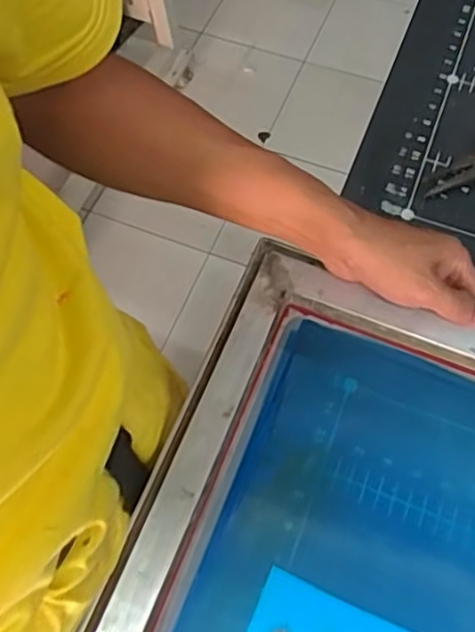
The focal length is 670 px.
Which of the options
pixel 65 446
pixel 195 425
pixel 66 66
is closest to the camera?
pixel 65 446

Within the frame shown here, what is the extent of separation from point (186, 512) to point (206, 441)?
0.141ft

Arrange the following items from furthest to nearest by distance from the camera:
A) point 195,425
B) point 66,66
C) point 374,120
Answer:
point 374,120, point 195,425, point 66,66

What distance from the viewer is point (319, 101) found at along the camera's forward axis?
5.896 ft

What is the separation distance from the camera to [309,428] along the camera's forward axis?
1.609 feet

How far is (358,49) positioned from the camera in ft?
6.056

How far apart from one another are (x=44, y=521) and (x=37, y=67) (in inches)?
8.43

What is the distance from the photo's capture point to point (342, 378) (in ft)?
1.630

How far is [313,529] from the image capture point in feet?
1.531

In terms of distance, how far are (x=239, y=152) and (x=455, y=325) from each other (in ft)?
0.639

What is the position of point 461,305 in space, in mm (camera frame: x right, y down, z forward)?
(157, -10, 462)

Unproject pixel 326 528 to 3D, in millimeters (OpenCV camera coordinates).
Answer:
(60, 131, 466)

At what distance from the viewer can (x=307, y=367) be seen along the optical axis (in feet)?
1.651

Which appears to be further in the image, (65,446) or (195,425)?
(195,425)

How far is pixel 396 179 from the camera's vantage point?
560 millimetres

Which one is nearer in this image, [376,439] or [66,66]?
[66,66]

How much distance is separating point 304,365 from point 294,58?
4.913 ft

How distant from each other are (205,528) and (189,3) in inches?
72.28

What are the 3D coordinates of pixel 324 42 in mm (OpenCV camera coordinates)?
(261, -823, 1872)

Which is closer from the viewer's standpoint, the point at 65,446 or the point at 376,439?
the point at 65,446

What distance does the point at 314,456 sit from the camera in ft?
1.589

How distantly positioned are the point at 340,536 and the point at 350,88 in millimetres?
1543

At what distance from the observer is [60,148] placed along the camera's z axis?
0.447 m
